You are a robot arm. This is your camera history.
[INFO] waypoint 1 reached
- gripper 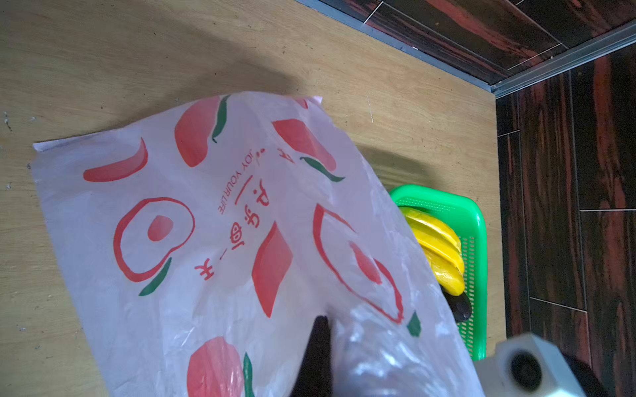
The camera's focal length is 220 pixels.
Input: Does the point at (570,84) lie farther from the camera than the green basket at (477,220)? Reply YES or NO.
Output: YES.
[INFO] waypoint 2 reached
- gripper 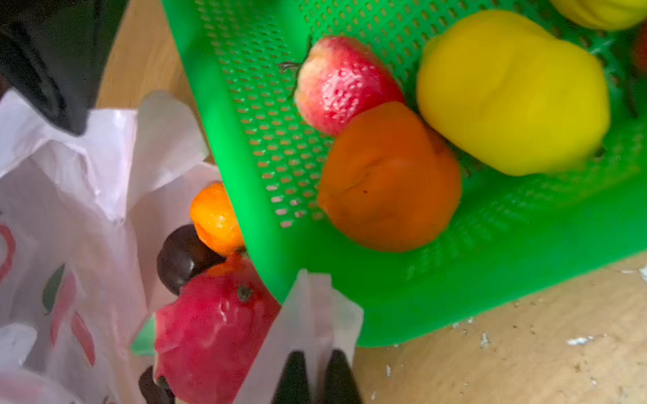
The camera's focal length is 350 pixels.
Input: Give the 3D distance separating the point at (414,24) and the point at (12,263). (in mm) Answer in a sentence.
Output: The point at (414,24) and the point at (12,263) sit about 308 millimetres from each other.
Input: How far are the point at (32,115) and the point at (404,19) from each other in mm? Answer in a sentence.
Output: The 3D distance between the point at (32,115) and the point at (404,19) comes to 216 millimetres.
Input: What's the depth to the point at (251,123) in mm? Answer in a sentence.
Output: The depth of the point at (251,123) is 207 millimetres.
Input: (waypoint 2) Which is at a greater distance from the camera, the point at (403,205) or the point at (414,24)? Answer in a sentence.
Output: Of the point at (403,205) and the point at (414,24), the more distant from the viewpoint is the point at (414,24).
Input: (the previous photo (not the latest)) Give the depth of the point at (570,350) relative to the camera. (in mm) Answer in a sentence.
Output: The point at (570,350) has a depth from the camera of 548 millimetres.
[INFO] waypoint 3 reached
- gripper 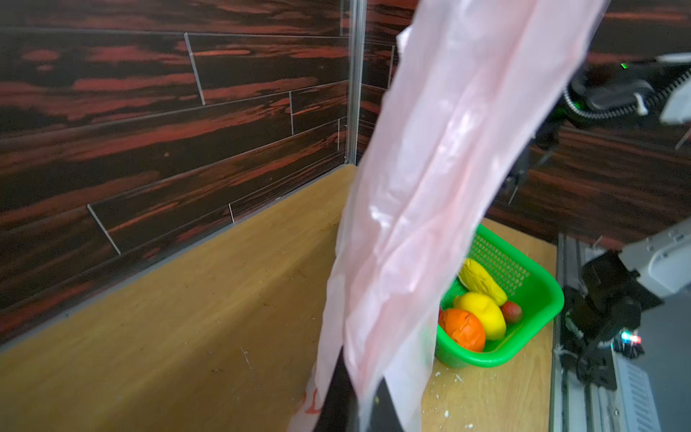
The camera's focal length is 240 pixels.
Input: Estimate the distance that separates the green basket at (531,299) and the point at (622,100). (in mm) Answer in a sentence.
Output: The 3D distance between the green basket at (531,299) and the point at (622,100) comes to 315 millimetres.
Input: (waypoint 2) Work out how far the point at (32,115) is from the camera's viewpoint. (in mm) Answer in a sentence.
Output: From the lens, the point at (32,115) is about 164 millimetres away.
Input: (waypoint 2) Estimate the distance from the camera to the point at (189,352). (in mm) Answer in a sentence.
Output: The point at (189,352) lies at roughly 232 millimetres from the camera.
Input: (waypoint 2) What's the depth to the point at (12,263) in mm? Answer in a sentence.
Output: The point at (12,263) has a depth from the camera of 235 millimetres.
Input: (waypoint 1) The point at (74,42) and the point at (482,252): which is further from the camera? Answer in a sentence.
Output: Ranking the point at (74,42) and the point at (482,252) by depth, the farther comes out as the point at (482,252).
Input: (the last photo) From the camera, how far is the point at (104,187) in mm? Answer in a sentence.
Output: From the look of it, the point at (104,187) is 411 millimetres from the camera.
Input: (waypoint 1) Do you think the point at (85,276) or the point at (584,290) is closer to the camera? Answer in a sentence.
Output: Looking at the point at (85,276) and the point at (584,290), the camera sits closer to the point at (85,276).
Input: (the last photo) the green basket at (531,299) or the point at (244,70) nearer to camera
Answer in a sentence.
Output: Checking the green basket at (531,299) against the point at (244,70), the one with less depth is the green basket at (531,299).
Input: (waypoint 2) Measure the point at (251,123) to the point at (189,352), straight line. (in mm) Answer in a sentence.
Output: Measured in 3D, the distance from the point at (251,123) to the point at (189,352) is 145 millimetres.
